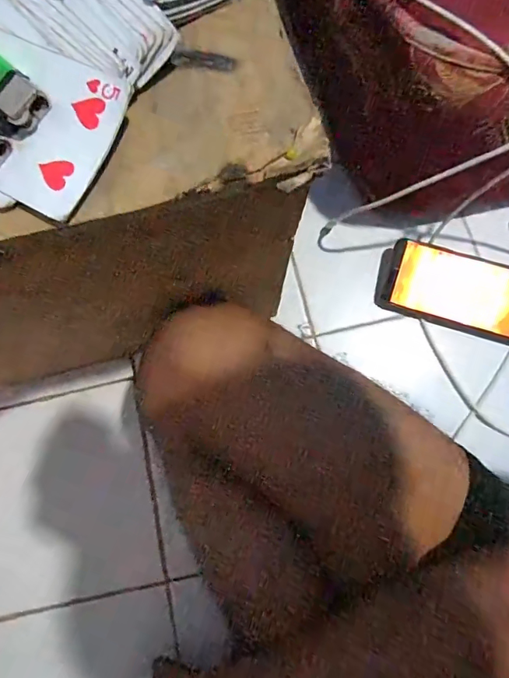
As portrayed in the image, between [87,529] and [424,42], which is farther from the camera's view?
[87,529]

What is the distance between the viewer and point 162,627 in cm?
46.1

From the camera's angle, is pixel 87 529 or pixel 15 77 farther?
pixel 87 529

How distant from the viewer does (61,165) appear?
0.170m

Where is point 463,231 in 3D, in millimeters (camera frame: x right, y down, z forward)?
(237, -130, 522)

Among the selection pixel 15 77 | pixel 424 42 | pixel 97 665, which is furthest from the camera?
pixel 97 665

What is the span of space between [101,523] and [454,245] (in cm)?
48.8

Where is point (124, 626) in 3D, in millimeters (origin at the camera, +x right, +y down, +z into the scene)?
(-125, 263, 464)

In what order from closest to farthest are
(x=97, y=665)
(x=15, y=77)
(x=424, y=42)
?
(x=15, y=77) → (x=424, y=42) → (x=97, y=665)

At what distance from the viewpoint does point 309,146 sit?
0.177m

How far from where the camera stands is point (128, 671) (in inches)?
17.56

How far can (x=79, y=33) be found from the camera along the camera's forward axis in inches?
6.78

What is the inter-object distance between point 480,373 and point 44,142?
0.477 meters

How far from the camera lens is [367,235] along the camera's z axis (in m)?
0.521

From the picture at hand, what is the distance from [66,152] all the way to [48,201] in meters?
0.022

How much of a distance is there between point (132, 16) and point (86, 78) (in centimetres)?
3.5

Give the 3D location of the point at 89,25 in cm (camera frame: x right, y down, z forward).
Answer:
(-7.1, -13.6, 17.3)

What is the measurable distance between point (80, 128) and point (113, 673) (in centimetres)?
47.3

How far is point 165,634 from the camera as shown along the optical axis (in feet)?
1.499

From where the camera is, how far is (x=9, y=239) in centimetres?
17.4

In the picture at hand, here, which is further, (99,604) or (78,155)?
(99,604)

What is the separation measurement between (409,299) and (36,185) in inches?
16.26

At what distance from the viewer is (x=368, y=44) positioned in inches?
13.28
